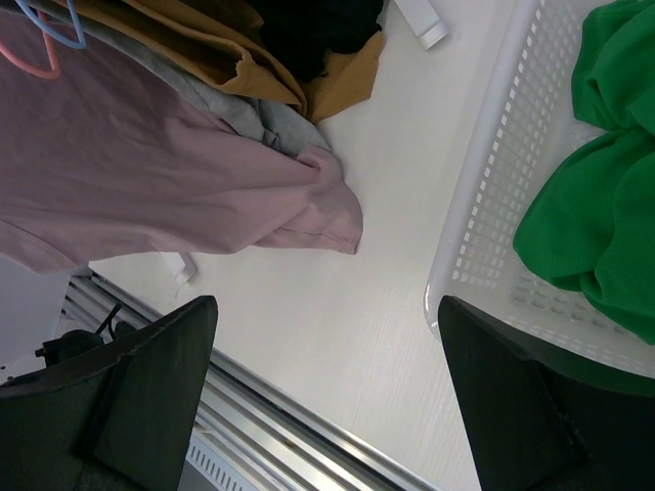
Q1. Measure the sideways offset of the white slotted basket at (526, 132) from the jaws. Tell me briefly.
A1. Roughly 6.5 inches right.

Q2. Along the approach axis only, how far from the fingertips to the grey cloth at (267, 122)? Tell me briefly.
A2. 14.0 inches more.

Q3. In the left-right direction, how far is the grey cloth at (267, 122) from the fingers? Tell me briefly.
A3. 3.0 inches left, approximately.

Q4. Estimate how much forward motion is left before the fingertips draw level with the white slotted basket at (526, 132). Tell me briefly.
A4. 8.2 inches more.

Q5. from the fingertips, is the pink strap at (16, 60) under 20 inches away
Write 1 for yes and 0 for no.
A5. 1

